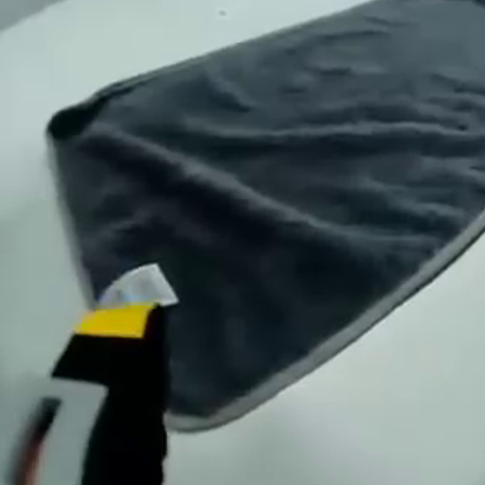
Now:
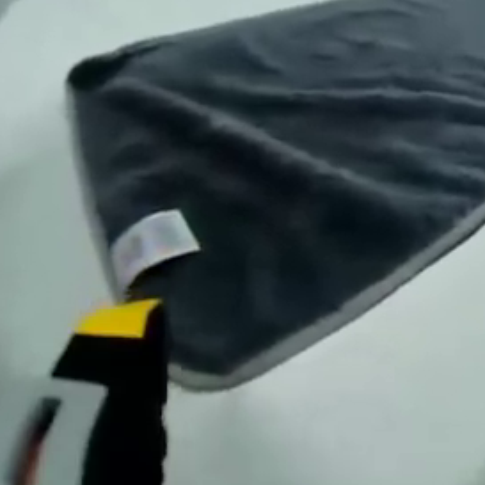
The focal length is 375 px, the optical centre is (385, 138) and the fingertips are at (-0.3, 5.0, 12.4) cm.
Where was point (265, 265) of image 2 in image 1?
[241, 313]
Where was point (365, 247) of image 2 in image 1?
[334, 293]
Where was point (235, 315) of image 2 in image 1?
[215, 361]
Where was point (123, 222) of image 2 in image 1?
[107, 276]
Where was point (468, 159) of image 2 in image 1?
[437, 194]
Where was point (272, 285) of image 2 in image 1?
[248, 332]
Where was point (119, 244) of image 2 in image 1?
[105, 296]
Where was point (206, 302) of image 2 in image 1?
[187, 349]
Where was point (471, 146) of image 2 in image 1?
[441, 180]
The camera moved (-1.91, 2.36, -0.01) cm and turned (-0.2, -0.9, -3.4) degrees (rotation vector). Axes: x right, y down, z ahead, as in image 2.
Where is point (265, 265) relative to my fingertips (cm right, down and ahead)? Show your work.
In image 1: (241, 313)
Lens distortion: too large to triangulate
Estimated depth ≈ 17.1 cm
Right of the camera ≈ -5.9 cm
Down from the camera ≈ 6.3 cm
From the fingertips = (right, down, depth) - fingertips = (-5.9, 6.3, 17.1) - (-0.3, 5.0, 12.4) = (-5.6, 1.3, 4.7) cm
Between the fingers? no
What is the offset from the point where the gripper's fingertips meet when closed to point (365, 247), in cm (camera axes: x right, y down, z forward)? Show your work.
In image 1: (334, 293)
Lens distortion: too large to triangulate
Estimated depth ≈ 18.6 cm
Right of the camera ≈ -1.1 cm
Down from the camera ≈ 5.6 cm
From the fingertips = (right, down, depth) - fingertips = (-1.1, 5.6, 18.6) - (-0.3, 5.0, 12.4) = (-0.8, 0.6, 6.2) cm
Between the fingers? no
